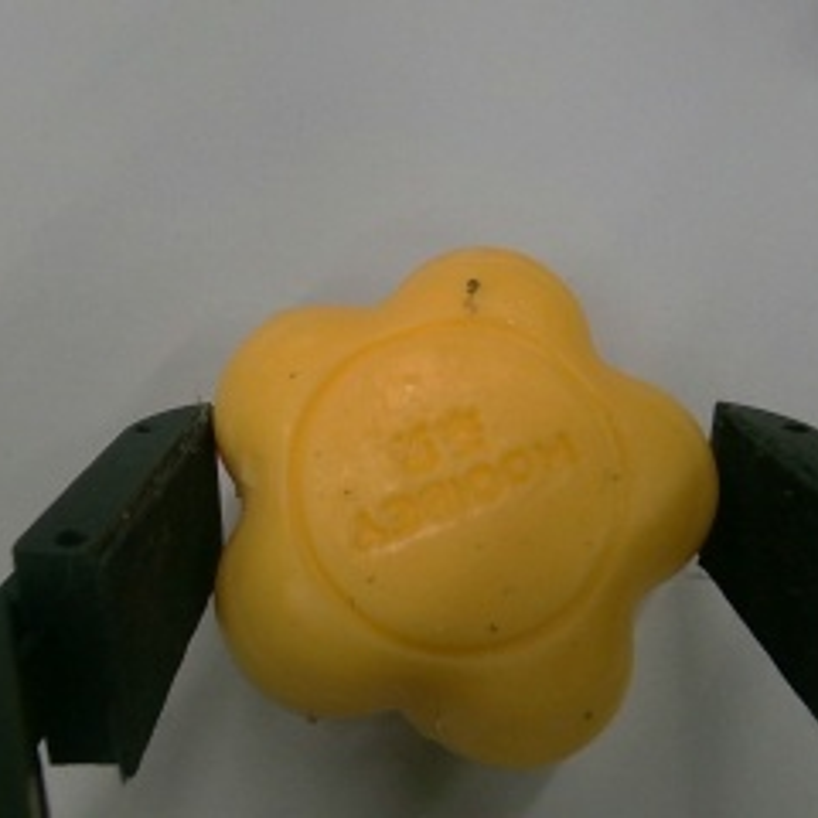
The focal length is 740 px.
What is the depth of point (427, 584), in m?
0.080
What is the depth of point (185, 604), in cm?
8.0
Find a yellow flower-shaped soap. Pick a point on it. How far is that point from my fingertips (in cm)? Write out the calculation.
Where the fingertips would meet: at (452, 451), depth: about 11.2 cm
Yellow flower-shaped soap: at (472, 475), depth: about 8.4 cm
Forward = object depth - fingertip depth = 8.4 - 11.2 = -2.8 cm
Right of the fingertips: about -0.1 cm
Down from the fingertips: about 0.1 cm
Total distance = sqrt(forward^2 + right^2 + down^2) = sqrt((-2.8)^2 + (-0.1)^2 + 0.1^2) = 2.8 cm
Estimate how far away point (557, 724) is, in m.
0.080
